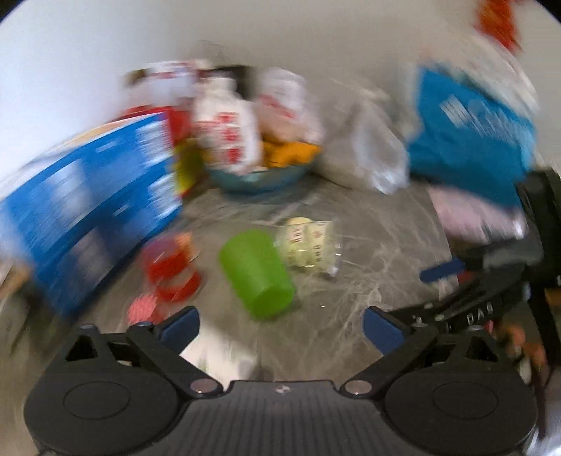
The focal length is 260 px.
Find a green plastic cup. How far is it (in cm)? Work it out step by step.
Location: (250, 260)
Endpoints: (238, 234), (277, 313)
Apparent size = √((277 − 238)² + (313 − 234)²) = 88 px
True size ≈ 10.4 cm
Depth = focal length × true size / apparent size = 260 × 10.4 / 88 = 30.7 cm
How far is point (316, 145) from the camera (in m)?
0.50
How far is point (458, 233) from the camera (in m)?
0.54
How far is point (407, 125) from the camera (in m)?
0.55
